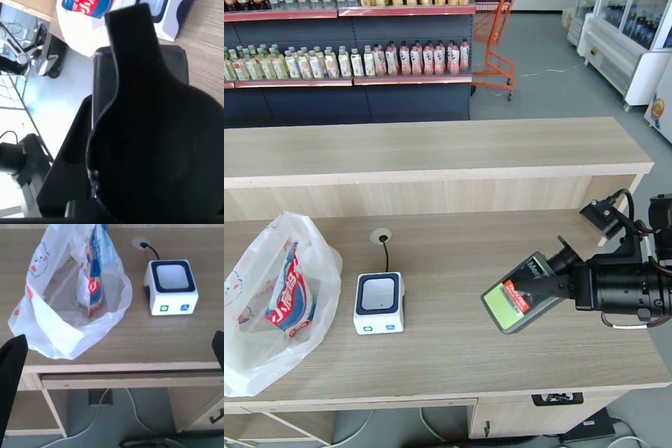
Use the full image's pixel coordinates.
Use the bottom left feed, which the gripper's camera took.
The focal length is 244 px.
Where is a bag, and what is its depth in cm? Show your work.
Location: (60, 325)
Opposite edges: (28, 268), (128, 305)
Apparent span = √((128 − 28)² + (305 − 268)²) = 107 px
Real span ≈ 18.6 cm
Depth = focal length × real span / apparent span = 244 × 18.6 / 107 = 42.4 cm
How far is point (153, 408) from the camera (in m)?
1.085
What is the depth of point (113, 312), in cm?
41.5
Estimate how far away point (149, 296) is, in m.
0.505
